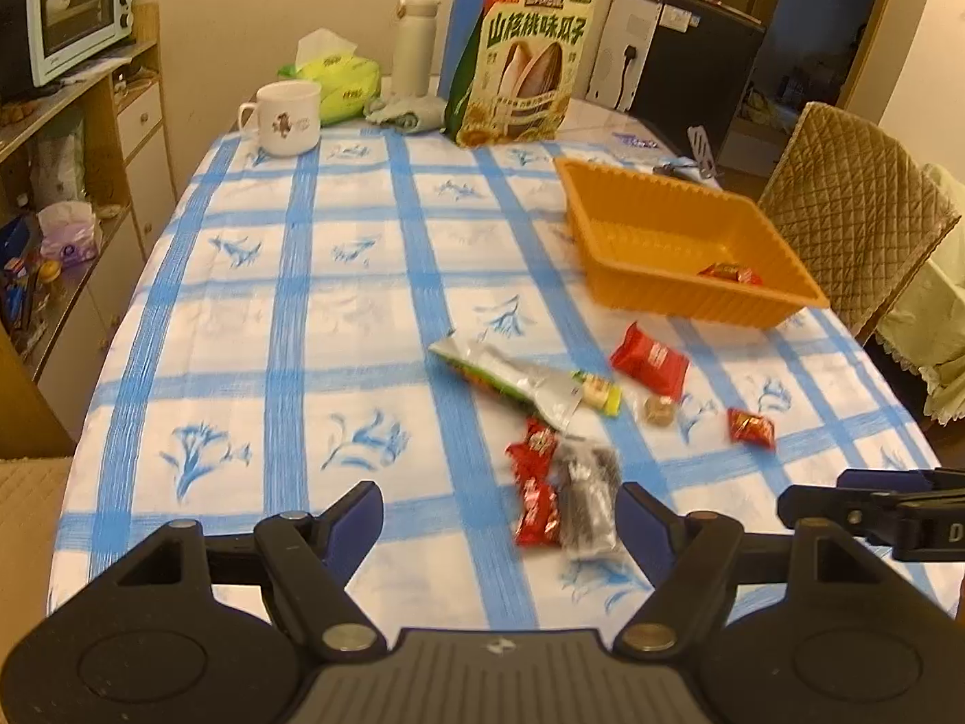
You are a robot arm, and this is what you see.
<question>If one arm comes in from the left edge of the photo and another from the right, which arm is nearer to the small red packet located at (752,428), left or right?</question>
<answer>right</answer>
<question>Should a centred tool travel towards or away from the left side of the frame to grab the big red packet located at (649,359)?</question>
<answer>away from</answer>
